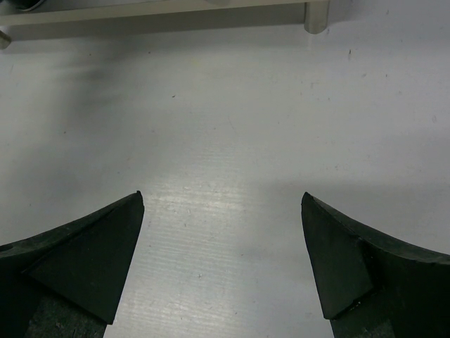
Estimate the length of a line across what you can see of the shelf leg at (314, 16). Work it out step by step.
True size ≈ 2.2 cm
Edge pixels: (305, 16), (326, 17)
Size in pixels = √((326 - 305)² + (17 - 16)²) = 21 px
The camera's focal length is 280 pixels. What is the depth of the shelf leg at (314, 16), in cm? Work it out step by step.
Depth = focal length × true size / size in pixels = 280 × 2.2 / 21 = 29.3 cm
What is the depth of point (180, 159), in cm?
29.3
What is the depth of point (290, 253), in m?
0.24
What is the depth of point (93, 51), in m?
0.37
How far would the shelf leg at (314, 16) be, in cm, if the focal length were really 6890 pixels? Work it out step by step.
Depth = focal length × true size / size in pixels = 6890 × 2.2 / 21 = 721.8 cm
